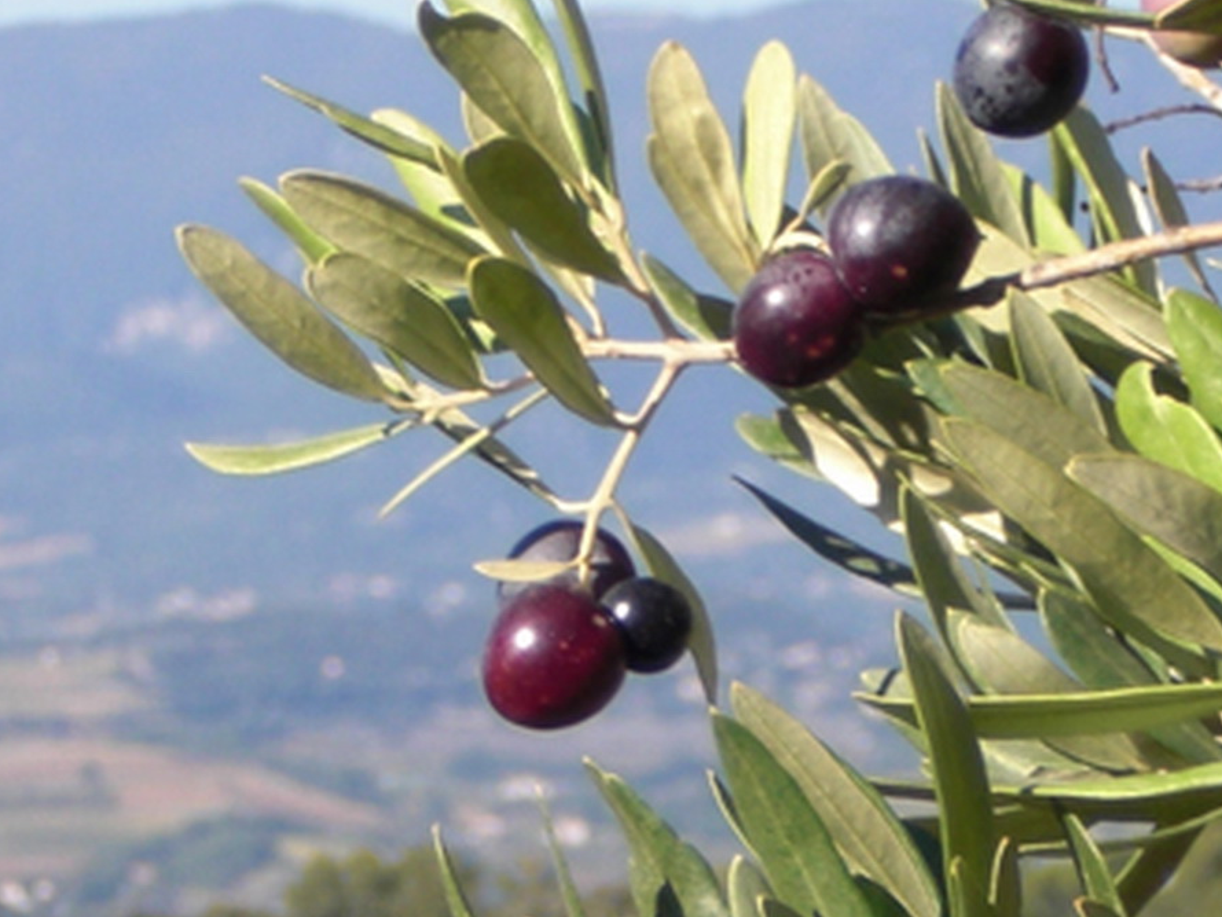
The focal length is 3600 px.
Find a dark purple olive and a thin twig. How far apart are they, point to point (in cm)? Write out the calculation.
Dark purple olive: pixel (901, 242), depth ~ 45.5 cm
Thin twig: pixel (1164, 244), depth ~ 43.2 cm
Offset across the image ~ 3.1 cm
Depth offset = 45.5 - 43.2 = 2.3 cm
Straight-line distance = sqrt(offset across the image**2 + depth offset**2) = sqrt(3.1**2 + 2.3**2) = 3.9 cm
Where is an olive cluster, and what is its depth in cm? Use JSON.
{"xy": [852, 279], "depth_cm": 45.7}
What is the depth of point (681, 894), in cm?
42.8
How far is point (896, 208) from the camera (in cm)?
45.8
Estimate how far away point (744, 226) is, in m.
0.501
